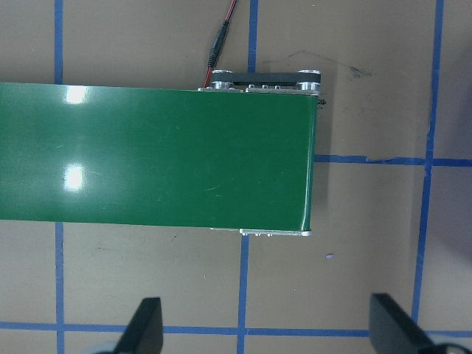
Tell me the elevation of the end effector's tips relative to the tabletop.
Approximately 28.8 centimetres.
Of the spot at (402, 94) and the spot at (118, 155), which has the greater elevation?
The spot at (118, 155).
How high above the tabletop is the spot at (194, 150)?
Approximately 6.7 centimetres.
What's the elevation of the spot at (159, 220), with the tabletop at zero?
Approximately 6.7 centimetres.
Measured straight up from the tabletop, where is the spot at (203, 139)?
Approximately 6.7 centimetres.
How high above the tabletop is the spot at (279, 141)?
Approximately 6.7 centimetres.
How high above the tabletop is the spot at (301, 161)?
Approximately 6.6 centimetres.
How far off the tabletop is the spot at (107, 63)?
Approximately 0.0 centimetres.
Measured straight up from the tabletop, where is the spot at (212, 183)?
Approximately 6.6 centimetres.
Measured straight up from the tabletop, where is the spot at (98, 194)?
Approximately 6.7 centimetres.
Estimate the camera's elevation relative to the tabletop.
Approximately 44.1 centimetres.
